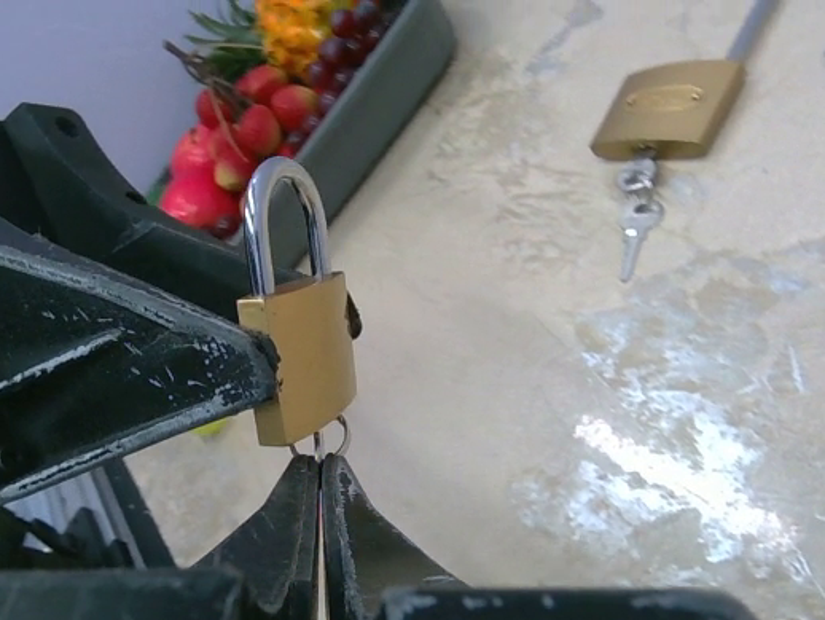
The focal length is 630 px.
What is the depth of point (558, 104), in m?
0.37
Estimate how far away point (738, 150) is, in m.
0.28
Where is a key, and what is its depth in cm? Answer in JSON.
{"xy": [642, 215], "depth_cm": 29.9}
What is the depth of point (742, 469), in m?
0.23
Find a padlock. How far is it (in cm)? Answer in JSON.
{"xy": [303, 314], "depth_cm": 12.9}
